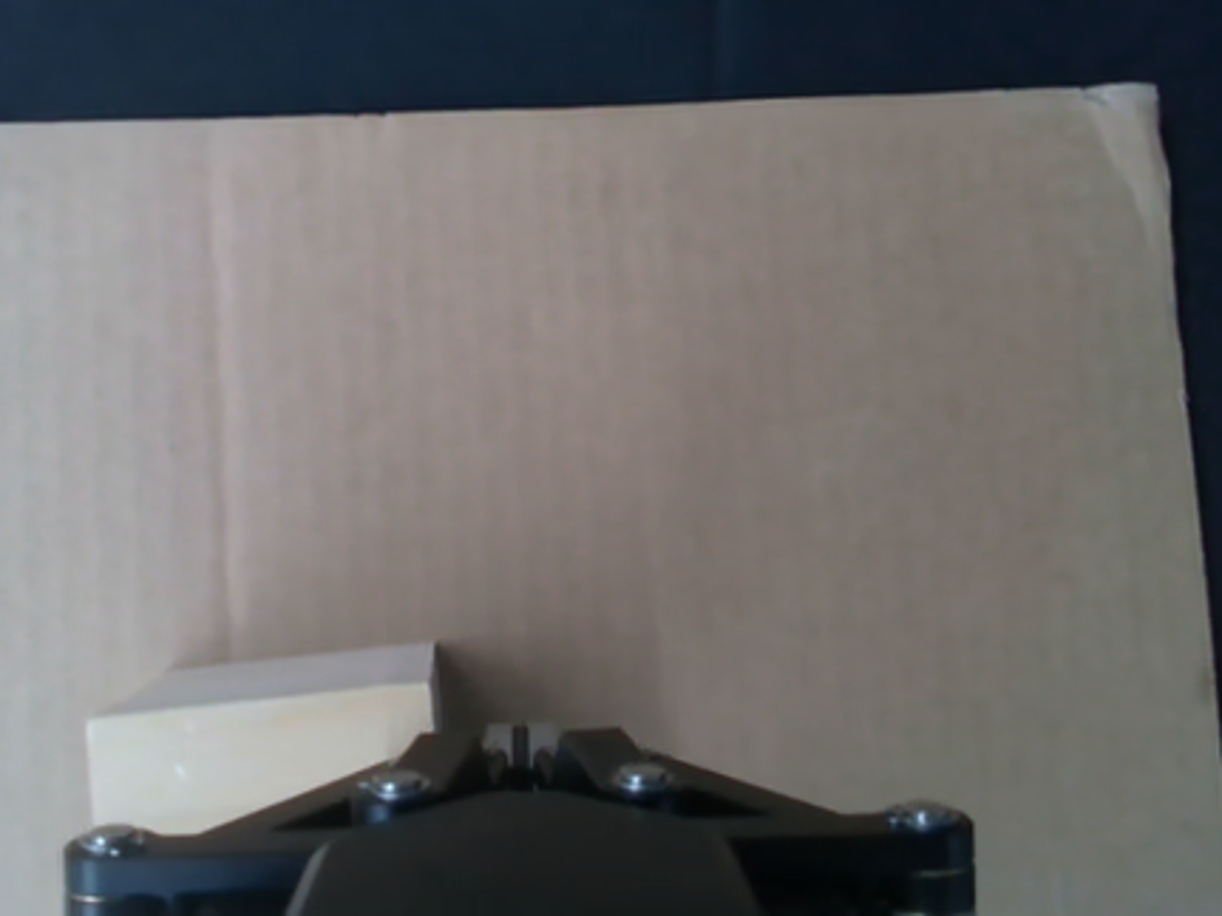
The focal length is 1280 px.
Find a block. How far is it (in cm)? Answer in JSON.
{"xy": [267, 727], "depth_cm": 22.5}
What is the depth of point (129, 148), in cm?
29.4
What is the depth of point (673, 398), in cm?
29.7
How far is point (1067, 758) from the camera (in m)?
0.30
